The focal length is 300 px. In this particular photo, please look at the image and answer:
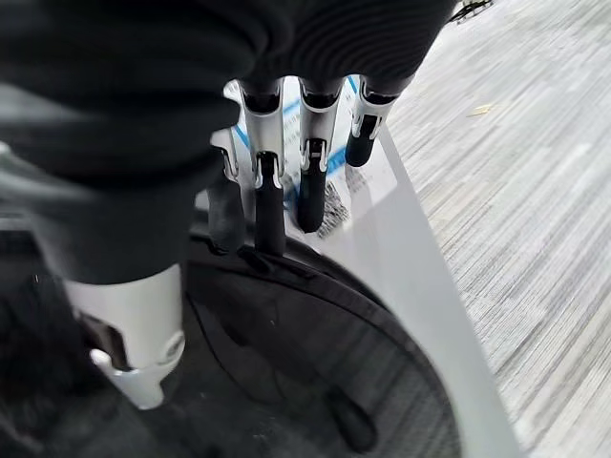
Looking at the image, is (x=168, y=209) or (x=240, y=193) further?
(x=240, y=193)

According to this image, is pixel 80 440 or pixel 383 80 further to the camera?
pixel 80 440

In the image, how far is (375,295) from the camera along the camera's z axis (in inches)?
6.20

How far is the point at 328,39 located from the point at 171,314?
0.07 metres

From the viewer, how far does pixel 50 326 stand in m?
0.12

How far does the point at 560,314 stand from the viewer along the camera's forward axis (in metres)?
0.49

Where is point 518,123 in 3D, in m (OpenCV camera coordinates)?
(0.710, -0.372, 0.934)

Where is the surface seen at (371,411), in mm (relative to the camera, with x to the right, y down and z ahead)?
(44, 92, 164)

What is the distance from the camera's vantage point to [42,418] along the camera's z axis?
0.396 ft

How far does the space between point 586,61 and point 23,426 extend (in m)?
1.55

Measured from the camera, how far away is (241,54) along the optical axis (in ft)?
0.18

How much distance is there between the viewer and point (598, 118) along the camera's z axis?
0.79 m

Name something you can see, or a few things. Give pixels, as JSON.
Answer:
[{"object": "door", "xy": [315, 354]}]

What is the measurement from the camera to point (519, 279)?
1.911 ft

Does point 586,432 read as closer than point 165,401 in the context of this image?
No

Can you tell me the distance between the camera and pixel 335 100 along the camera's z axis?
0.11 meters

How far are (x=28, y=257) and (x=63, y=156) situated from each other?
0.09m

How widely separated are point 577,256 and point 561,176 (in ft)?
0.92
